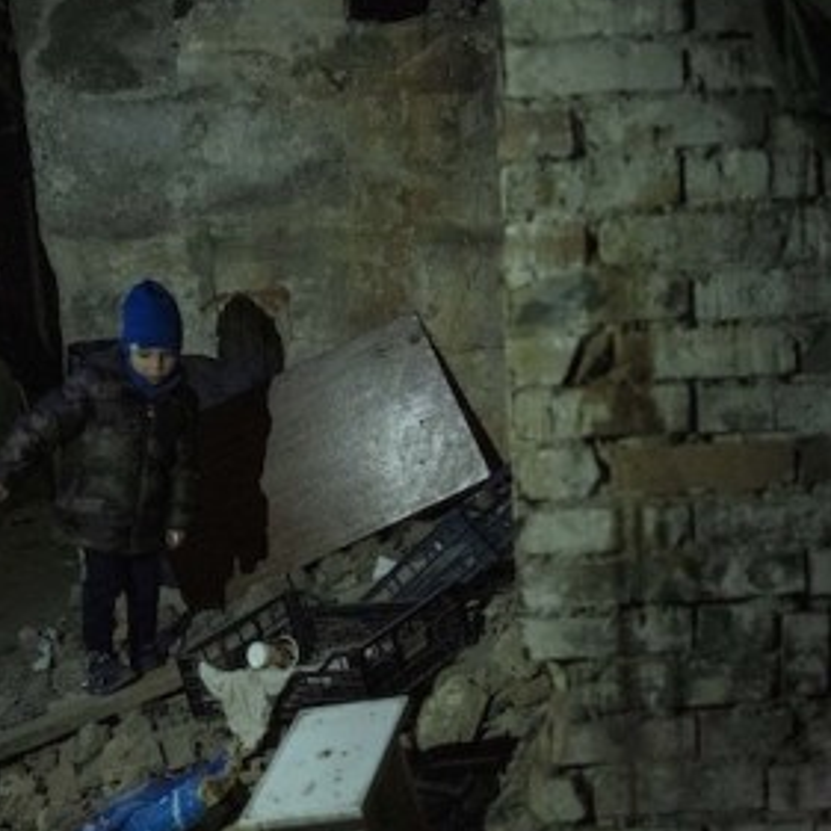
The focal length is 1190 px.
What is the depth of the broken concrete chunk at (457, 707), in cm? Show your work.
Edge pixels: (418, 711), (488, 711)
Actual size ~ 23.1 cm
Apparent size = 488 - 418 = 70 px
Depth = focal length * actual size / apparent size = 1190 * 23.1 / 70 = 392.7 cm
